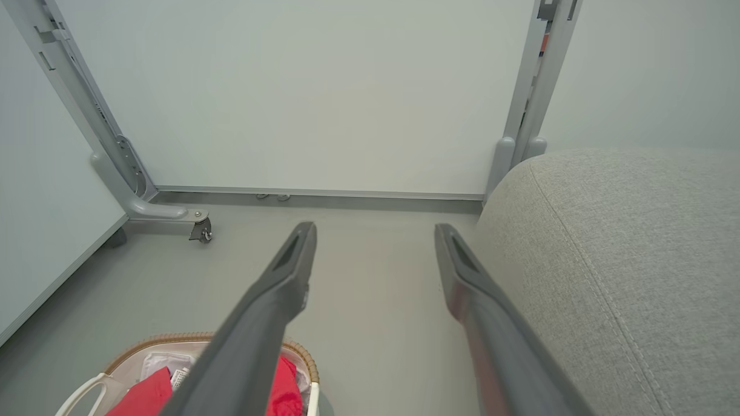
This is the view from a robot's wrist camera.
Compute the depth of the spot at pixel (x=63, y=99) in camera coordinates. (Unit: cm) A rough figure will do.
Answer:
I'd say 57 cm.
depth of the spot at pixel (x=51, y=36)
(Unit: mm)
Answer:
555 mm, roughly.
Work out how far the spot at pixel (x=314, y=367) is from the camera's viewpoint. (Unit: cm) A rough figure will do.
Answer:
Roughly 37 cm.
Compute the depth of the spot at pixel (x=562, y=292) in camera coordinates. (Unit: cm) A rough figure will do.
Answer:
Close to 27 cm.
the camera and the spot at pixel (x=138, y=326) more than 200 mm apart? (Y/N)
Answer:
Y
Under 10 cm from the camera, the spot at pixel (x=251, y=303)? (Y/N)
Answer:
Y
